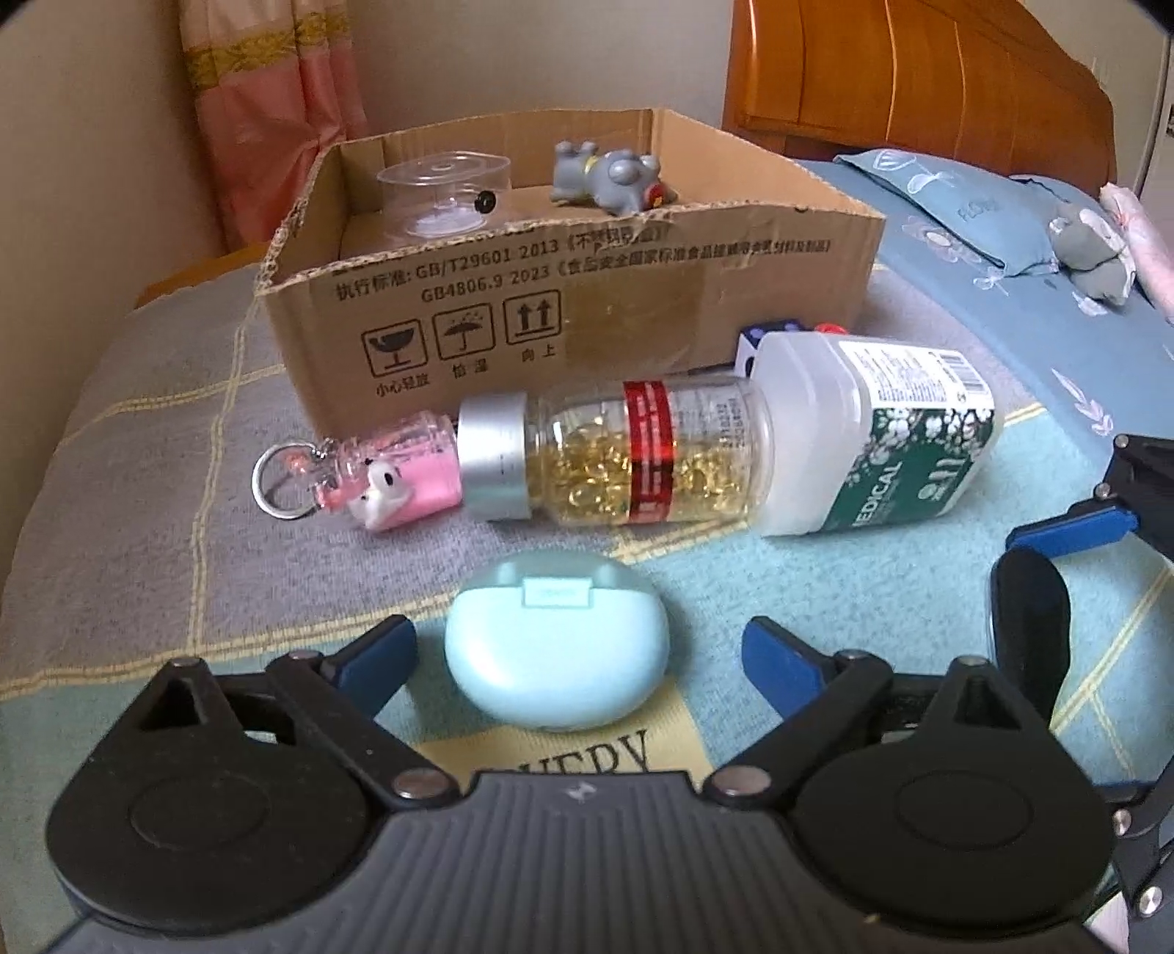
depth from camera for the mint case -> ~0.131 m
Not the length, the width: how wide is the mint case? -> ~0.058 m
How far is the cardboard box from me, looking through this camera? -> ~0.188 m
